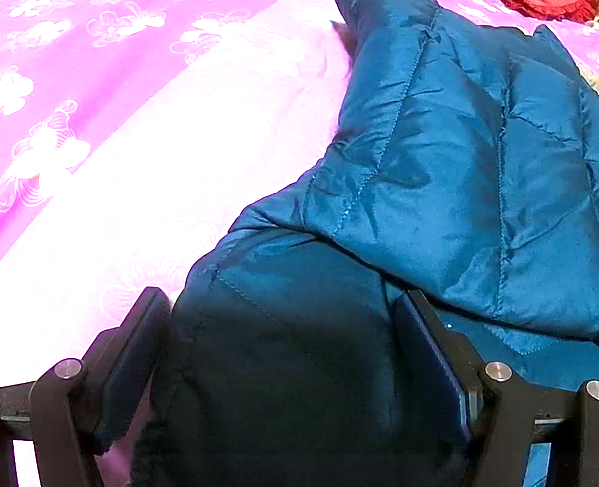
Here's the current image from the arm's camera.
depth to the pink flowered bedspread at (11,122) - 6.1 inches
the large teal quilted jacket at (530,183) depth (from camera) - 5.6 inches
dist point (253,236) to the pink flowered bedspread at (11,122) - 6.2 inches
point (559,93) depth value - 7.1 inches
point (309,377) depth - 4.0 inches
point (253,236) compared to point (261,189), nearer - point (253,236)
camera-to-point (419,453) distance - 3.6 inches
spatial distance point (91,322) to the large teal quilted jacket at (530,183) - 7.2 inches
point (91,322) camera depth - 4.5 inches
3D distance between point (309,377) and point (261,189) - 3.4 inches
